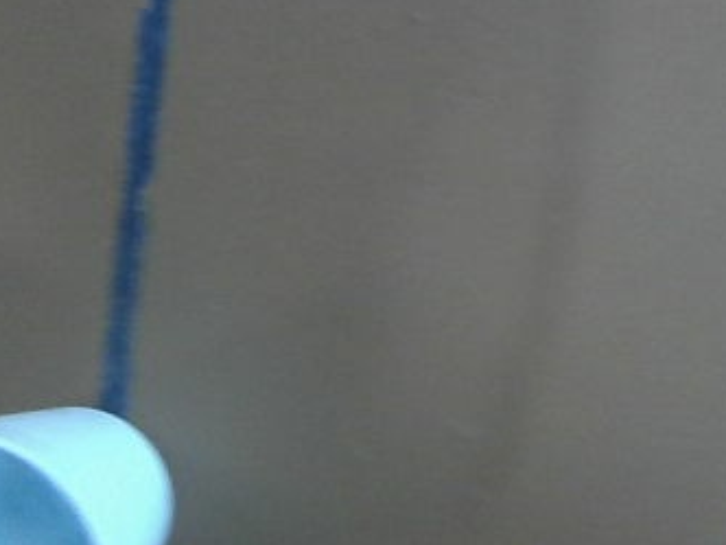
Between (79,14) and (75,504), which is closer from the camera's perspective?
(75,504)

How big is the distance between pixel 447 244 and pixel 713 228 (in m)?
0.080

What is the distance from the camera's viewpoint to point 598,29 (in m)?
0.296

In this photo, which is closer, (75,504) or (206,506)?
(75,504)

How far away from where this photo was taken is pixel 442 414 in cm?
30.8

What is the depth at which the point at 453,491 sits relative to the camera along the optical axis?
309 mm

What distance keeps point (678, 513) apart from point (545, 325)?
0.069 meters

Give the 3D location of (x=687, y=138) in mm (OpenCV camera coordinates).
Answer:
(97, -40, 295)

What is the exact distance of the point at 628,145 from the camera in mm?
297

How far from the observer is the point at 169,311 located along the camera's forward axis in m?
0.313

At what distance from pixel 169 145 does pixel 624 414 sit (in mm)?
160

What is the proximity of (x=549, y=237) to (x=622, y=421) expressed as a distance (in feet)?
0.194

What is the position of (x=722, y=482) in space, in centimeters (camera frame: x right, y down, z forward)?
(10.7, 6.3, 30.1)

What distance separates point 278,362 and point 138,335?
4.4 cm

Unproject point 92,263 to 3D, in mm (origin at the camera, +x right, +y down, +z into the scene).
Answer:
(-83, -3, 315)

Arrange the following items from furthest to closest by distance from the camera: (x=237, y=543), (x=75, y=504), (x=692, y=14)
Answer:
(x=237, y=543) > (x=692, y=14) > (x=75, y=504)

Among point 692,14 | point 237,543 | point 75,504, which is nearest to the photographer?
point 75,504

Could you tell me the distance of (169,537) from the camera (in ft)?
1.042

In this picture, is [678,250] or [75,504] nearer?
[75,504]

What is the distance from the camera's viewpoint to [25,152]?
1.031 feet

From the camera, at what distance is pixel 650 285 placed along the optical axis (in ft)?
0.982

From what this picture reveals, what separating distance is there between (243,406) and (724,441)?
0.145 m

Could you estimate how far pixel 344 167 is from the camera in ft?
1.002
